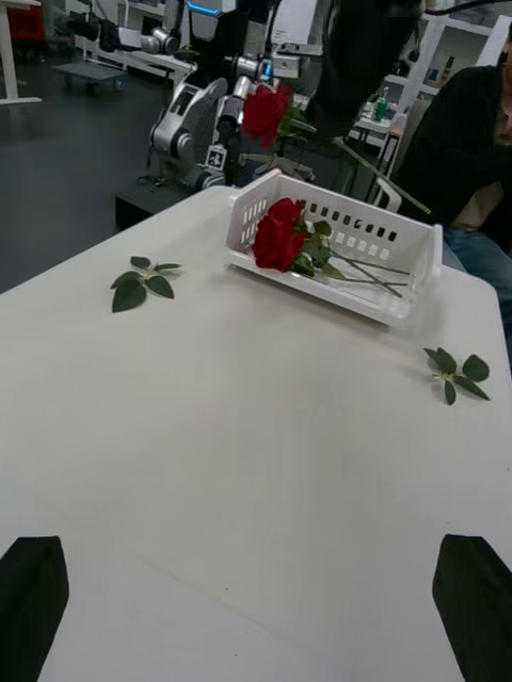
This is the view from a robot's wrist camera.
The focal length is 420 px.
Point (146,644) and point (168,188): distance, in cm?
256.0 centimeters
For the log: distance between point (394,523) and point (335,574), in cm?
9.1 centimeters
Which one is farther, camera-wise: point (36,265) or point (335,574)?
point (36,265)
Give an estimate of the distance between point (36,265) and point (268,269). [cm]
173.5 centimeters
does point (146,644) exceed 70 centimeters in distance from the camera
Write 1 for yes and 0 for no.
0
